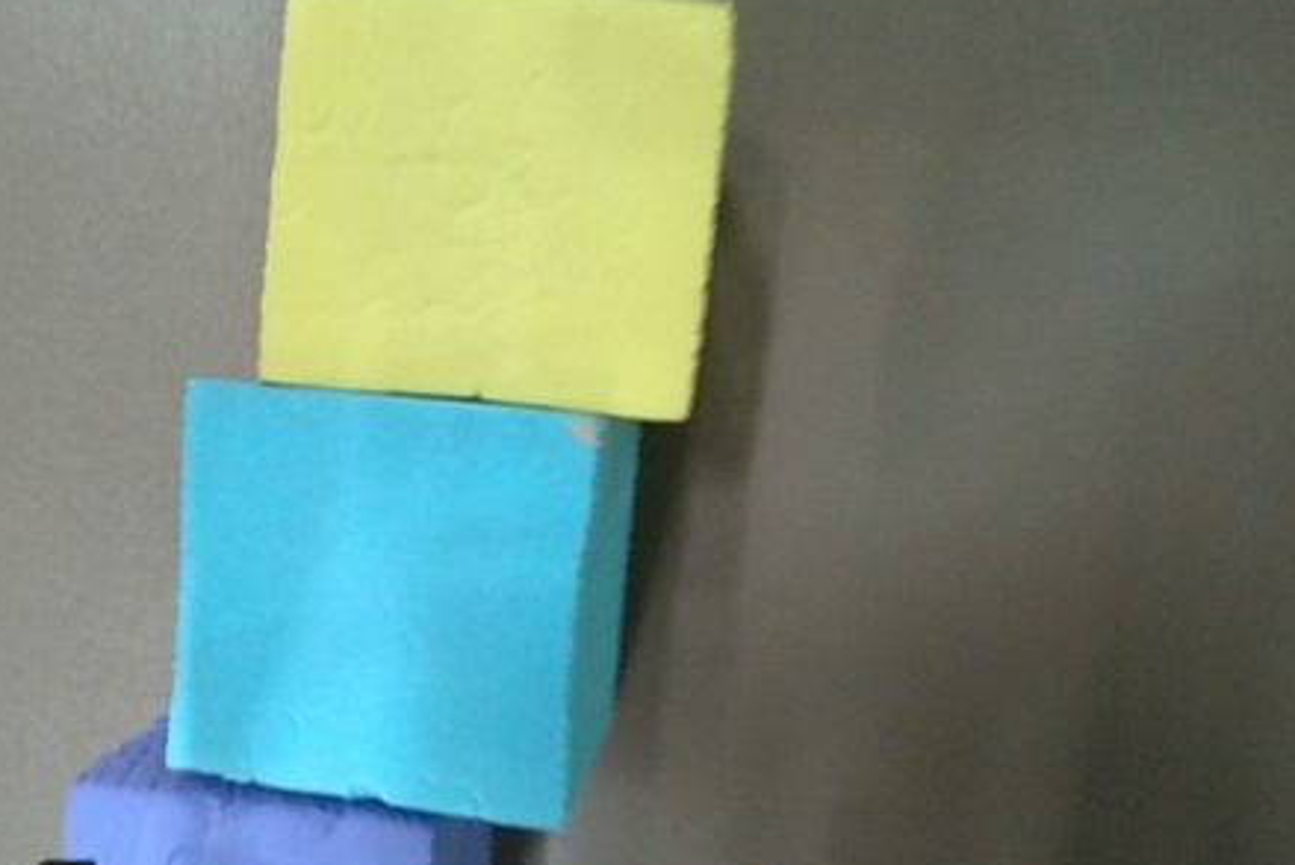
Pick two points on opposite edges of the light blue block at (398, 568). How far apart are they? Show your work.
Physical size ~ 6.0 cm
Edges: (378, 798), (414, 398)
Size in the image = sqrt((414 - 378)**2 + (798 - 398)**2) = 402 px
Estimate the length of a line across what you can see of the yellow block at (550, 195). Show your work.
Physical size ~ 6.3 cm
Edges: (277, 167), (711, 213)
Size in the image = sqrt((711 - 277)**2 + (213 - 167)**2) = 436 px
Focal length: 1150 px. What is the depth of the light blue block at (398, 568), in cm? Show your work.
Distance = focal length * physical size / size in the image = 1150 * 6.0 / 402 = 17.2 cm
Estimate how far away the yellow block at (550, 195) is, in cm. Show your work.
Distance = focal length * physical size / size in the image = 1150 * 6.3 / 436 = 16.6 cm
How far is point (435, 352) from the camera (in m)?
0.168
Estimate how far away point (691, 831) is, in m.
0.235
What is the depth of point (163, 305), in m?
0.225
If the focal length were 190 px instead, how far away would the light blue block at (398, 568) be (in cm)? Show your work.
Distance = focal length * physical size / size in the image = 190 * 6.0 / 402 = 2.8 cm
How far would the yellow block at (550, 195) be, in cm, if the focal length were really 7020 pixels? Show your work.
Distance = focal length * physical size / size in the image = 7020 * 6.3 / 436 = 101.4 cm
